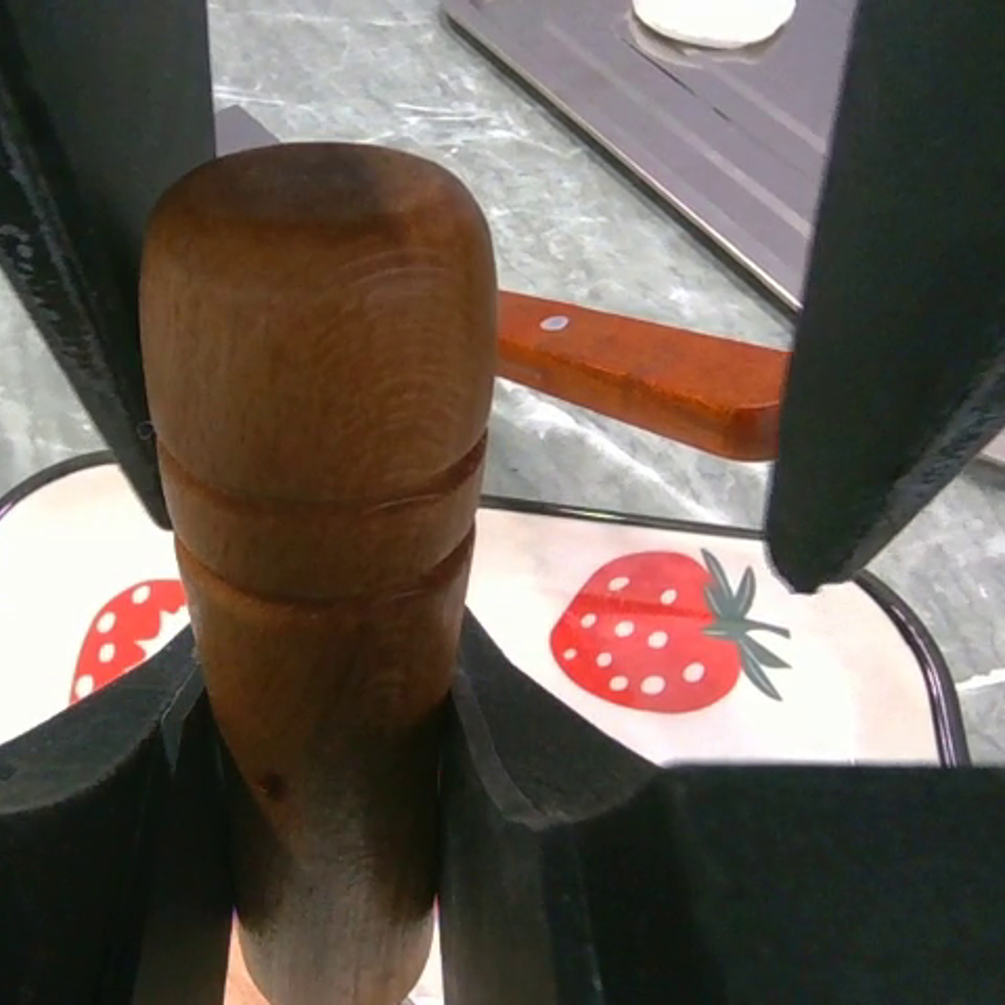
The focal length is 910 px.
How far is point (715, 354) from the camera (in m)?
0.19
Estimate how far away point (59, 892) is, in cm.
5.2
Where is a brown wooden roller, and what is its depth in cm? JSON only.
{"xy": [319, 266], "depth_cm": 6.1}
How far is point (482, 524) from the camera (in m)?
0.26
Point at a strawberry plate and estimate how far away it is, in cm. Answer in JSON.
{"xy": [715, 668], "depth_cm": 24.6}
